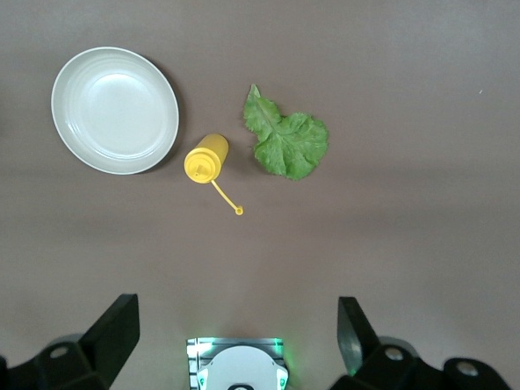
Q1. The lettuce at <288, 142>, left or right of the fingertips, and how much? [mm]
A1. right: 55

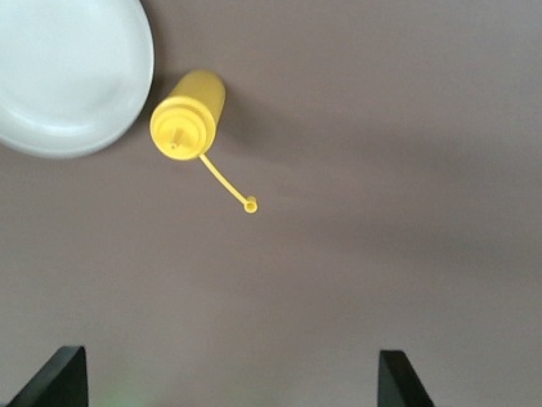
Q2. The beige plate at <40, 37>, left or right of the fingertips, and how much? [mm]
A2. left: 196

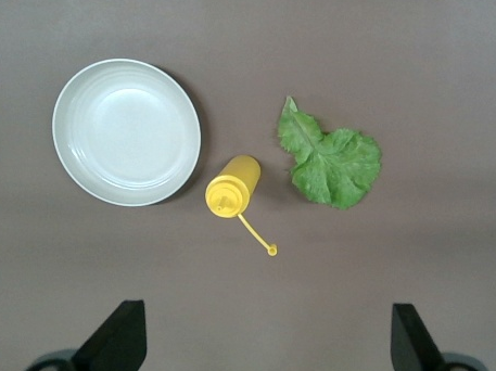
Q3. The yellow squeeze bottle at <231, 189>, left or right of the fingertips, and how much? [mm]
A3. left: 58

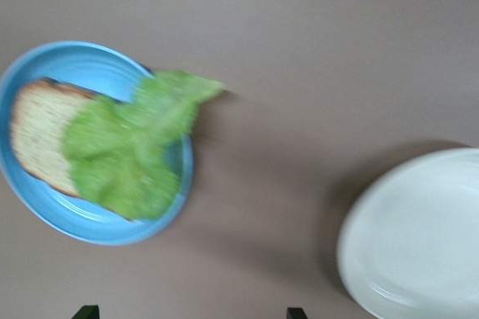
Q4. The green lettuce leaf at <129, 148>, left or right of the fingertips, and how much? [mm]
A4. left: 63

